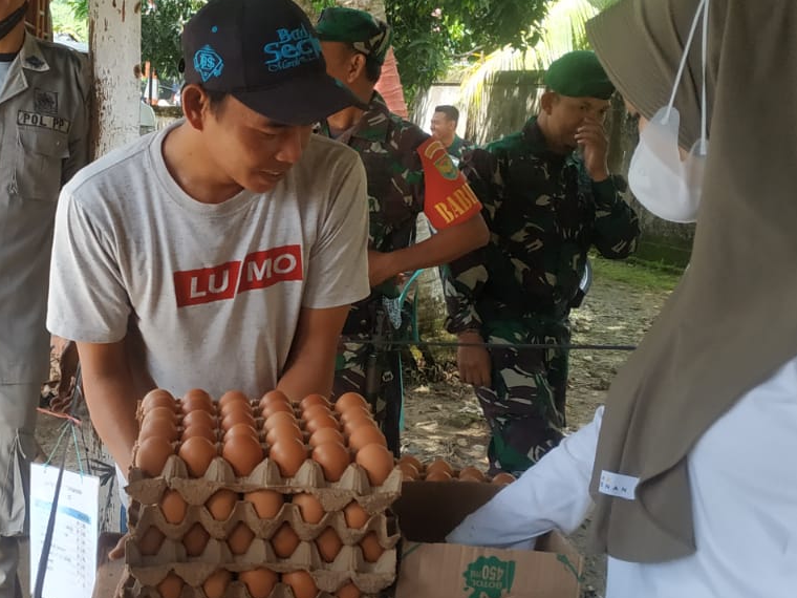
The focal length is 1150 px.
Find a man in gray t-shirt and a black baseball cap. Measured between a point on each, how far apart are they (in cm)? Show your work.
Man in gray t-shirt: pixel (217, 227), depth ≈ 171.9 cm
Black baseball cap: pixel (263, 58), depth ≈ 156.5 cm
Gap in the image plane ≈ 22.3 cm
Depth gap = 171.9 − 156.5 = 15.4 cm
Total distance = √(gap in the image plane² + depth gap²) = √(22.3² + 15.4²) = 27.1 cm
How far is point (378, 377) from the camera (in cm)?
272.4
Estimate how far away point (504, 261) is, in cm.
286.2
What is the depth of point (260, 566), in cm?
121.2
